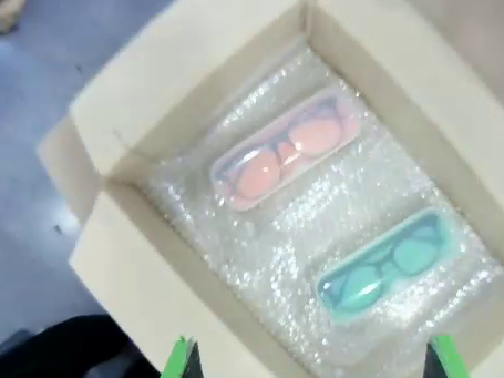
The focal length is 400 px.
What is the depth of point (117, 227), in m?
0.342
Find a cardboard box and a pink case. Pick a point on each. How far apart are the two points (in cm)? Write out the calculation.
Cardboard box: pixel (150, 102), depth: about 33.0 cm
Pink case: pixel (322, 123), depth: about 41.6 cm
Offset in the image plane: about 15.9 cm
Depth offset = 41.6 - 33.0 = 8.6 cm
Total distance = sqrt(offset in the image plane^2 + depth offset^2) = sqrt(15.9^2 + 8.6^2) = 18.1 cm
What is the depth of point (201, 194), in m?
0.419
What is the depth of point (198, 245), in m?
0.420
